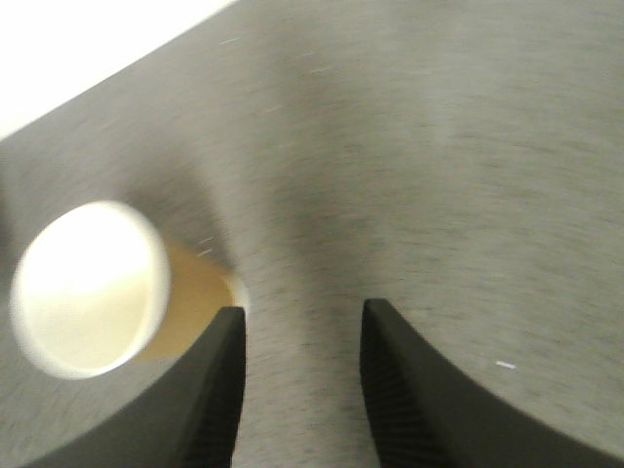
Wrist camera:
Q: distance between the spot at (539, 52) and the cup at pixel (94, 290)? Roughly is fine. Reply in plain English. Approximately 33 cm.
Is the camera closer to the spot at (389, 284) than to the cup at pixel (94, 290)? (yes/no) no
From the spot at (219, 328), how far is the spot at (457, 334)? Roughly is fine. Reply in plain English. Best guess: 25 cm.
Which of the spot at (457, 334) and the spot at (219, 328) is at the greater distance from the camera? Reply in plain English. I'd go with the spot at (457, 334).
